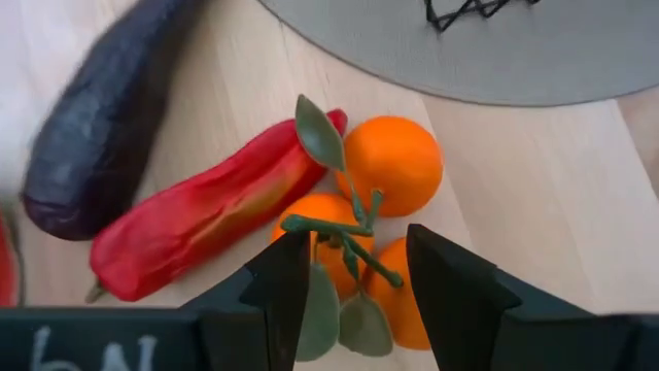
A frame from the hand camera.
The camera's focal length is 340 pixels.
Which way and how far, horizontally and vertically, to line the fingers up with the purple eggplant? 4.0 inches to the left / 1.3 inches up
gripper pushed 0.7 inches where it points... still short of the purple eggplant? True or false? True
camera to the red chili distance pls 5.2 inches
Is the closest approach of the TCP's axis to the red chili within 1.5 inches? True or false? False
